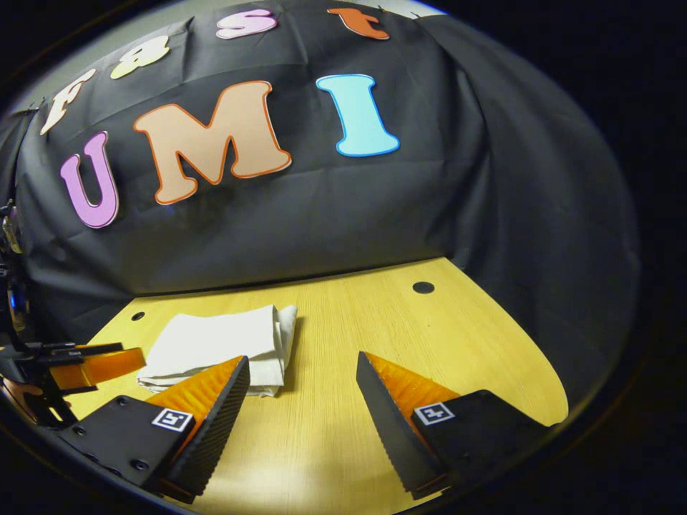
Of the point at (464, 380) and the point at (243, 287), the camera is farther from the point at (243, 287).
Of the point at (245, 234) and the point at (384, 377), the camera is farther from the point at (245, 234).
The camera depth at the point at (258, 225) is 559 mm.
The straight-line distance between the point at (243, 287) and the point at (113, 222) is 520 mm.
The point at (249, 204) sits 534 mm from the camera.
The point at (113, 222) has a depth from the camera of 434 mm.
The distance separating the point at (249, 204) and the point at (258, 225) is roughly 69 mm.
The point at (384, 377) lies at a distance from the point at (464, 380) of about 263 mm.
